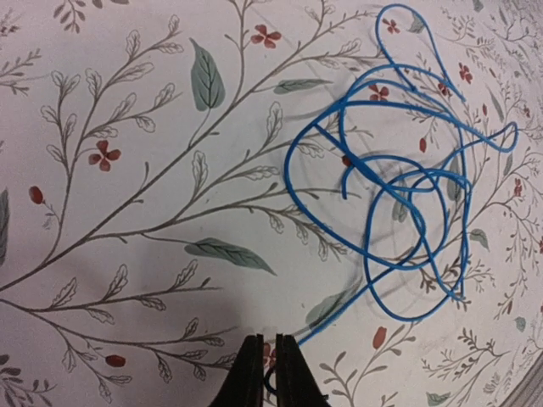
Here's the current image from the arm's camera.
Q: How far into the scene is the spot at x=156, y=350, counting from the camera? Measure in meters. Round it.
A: 0.10 m
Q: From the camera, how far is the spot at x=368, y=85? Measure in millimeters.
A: 131 mm
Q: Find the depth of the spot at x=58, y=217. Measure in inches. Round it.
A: 4 in
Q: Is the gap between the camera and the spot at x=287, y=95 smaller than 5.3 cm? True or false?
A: false
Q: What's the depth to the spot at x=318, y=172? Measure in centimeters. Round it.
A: 12 cm
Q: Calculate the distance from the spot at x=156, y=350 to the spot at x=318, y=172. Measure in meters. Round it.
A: 0.10 m
